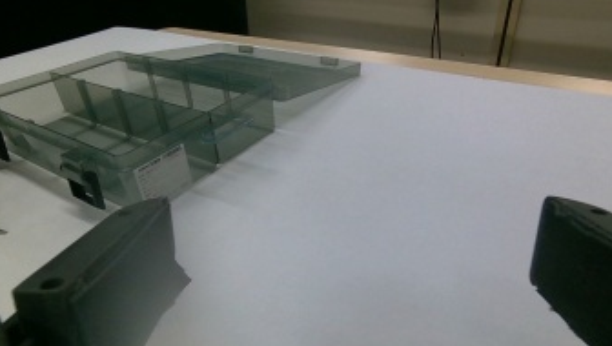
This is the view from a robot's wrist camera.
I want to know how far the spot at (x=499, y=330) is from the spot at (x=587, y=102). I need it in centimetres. 25.6
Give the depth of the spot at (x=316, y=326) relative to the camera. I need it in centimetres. 16.1
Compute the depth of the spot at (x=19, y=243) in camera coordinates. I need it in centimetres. 22.0
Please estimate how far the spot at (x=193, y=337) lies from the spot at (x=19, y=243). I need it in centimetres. 13.0
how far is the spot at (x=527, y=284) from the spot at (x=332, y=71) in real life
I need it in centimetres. 28.3
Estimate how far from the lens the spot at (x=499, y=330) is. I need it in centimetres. 15.2
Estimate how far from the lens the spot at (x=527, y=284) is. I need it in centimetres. 16.9
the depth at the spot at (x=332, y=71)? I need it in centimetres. 39.8
